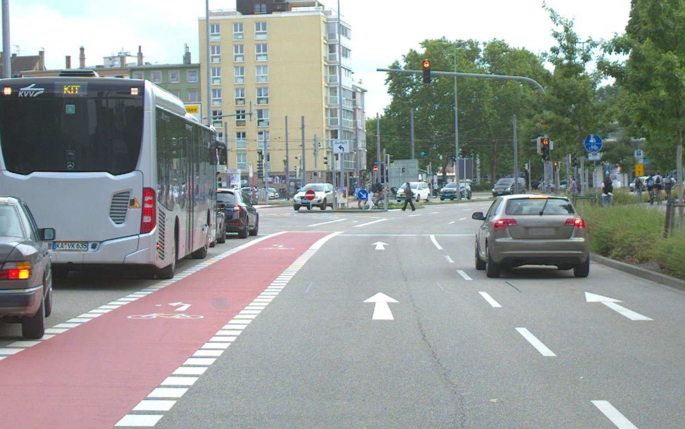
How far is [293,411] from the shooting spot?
1064 centimetres

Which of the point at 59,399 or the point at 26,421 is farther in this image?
the point at 59,399

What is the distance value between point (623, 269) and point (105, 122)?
35.6 feet

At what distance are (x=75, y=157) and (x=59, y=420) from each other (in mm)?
13291

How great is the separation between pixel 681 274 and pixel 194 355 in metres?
13.2

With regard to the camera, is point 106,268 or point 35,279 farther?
point 106,268

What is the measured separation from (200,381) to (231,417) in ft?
6.43

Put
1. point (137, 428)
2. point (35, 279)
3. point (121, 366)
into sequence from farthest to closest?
point (35, 279)
point (121, 366)
point (137, 428)

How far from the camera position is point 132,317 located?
18.3 metres

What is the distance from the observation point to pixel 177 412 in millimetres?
10487

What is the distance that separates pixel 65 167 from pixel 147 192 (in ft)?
4.23

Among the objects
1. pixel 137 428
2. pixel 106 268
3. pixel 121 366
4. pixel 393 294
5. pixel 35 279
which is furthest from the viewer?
pixel 106 268

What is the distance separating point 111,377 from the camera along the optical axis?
12.4 m

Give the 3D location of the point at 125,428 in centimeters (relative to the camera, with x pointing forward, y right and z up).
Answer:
(973, -137, -134)

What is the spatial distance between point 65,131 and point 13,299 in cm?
901

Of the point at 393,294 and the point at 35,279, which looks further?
the point at 393,294

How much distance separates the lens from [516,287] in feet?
79.3

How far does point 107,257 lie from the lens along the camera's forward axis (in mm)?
22996

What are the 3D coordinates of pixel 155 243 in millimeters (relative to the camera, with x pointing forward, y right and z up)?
(23033, -2787, -431)

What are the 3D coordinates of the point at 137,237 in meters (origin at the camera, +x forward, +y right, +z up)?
(23.06, -3.06, -0.34)

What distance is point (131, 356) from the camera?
1398 cm

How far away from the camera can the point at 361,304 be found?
2054 centimetres

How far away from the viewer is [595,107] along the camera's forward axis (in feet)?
135
